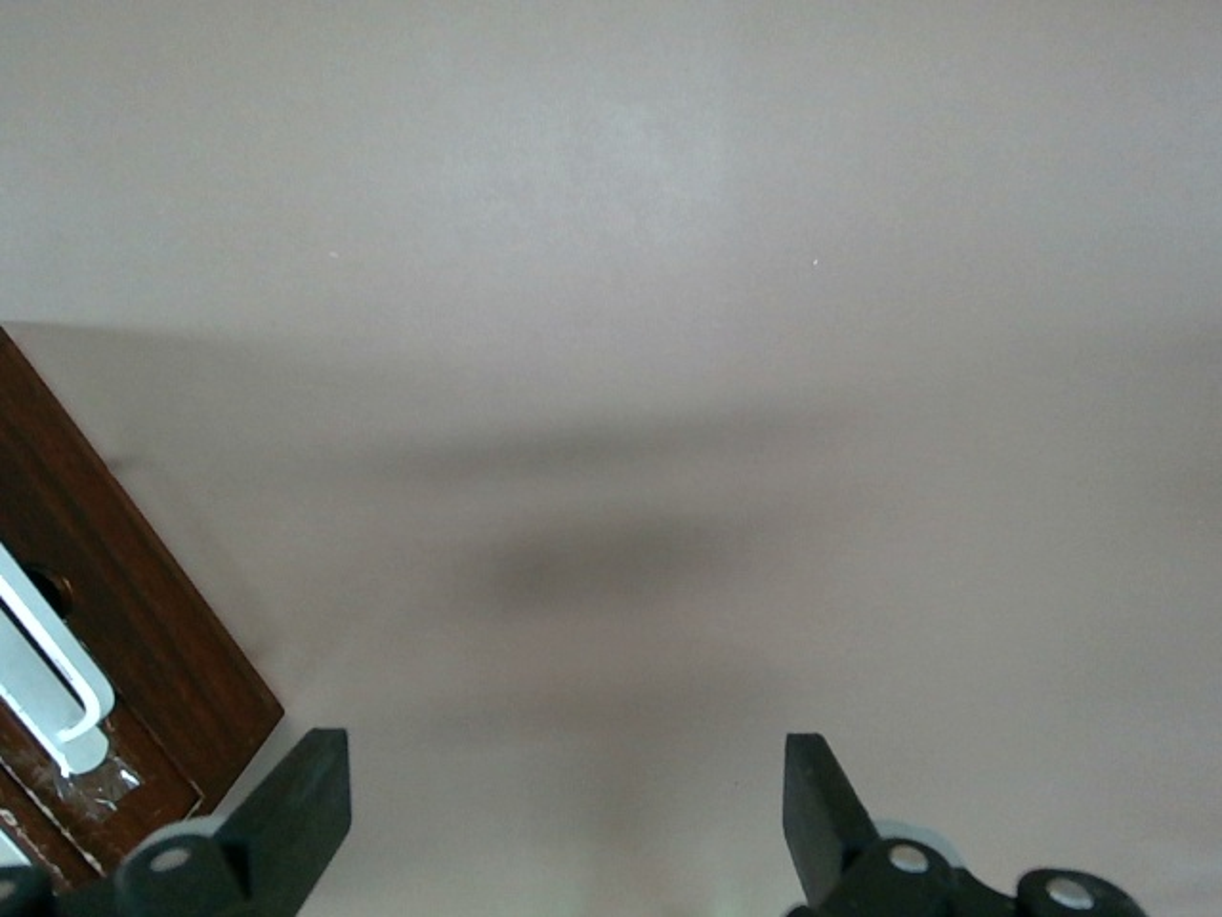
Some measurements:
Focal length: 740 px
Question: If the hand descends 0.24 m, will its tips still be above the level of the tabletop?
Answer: yep

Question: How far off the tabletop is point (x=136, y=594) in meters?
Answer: 0.055

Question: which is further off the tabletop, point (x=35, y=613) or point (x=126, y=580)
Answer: point (x=35, y=613)

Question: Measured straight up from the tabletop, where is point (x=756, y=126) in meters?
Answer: 0.000

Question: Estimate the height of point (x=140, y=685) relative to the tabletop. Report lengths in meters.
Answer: 0.099

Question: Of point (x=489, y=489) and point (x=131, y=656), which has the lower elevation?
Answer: point (x=489, y=489)

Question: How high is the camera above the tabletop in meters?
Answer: 0.535

